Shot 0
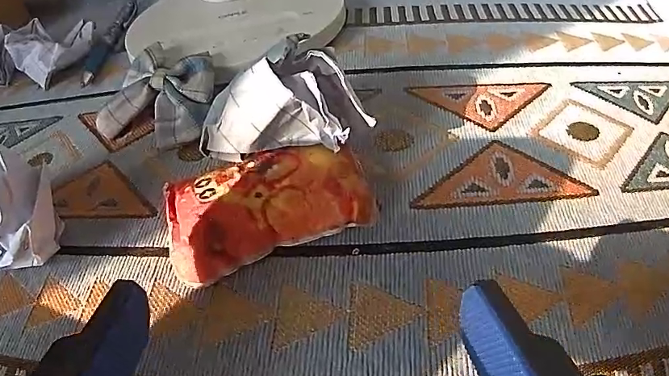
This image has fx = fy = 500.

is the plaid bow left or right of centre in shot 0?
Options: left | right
left

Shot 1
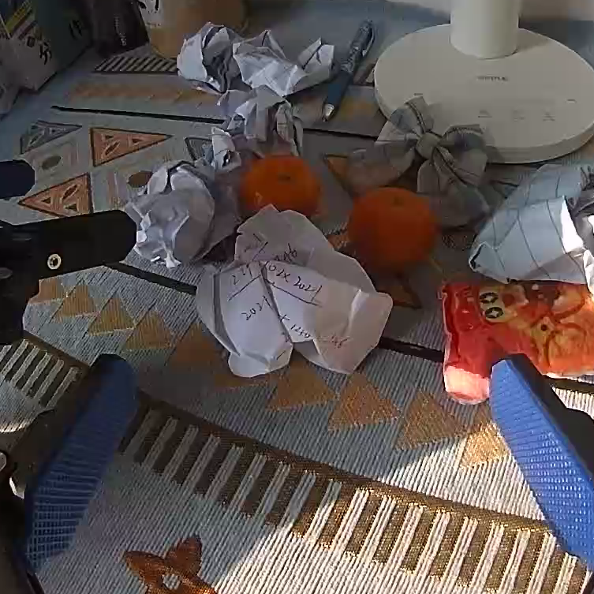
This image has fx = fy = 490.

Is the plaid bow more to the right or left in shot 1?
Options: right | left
right

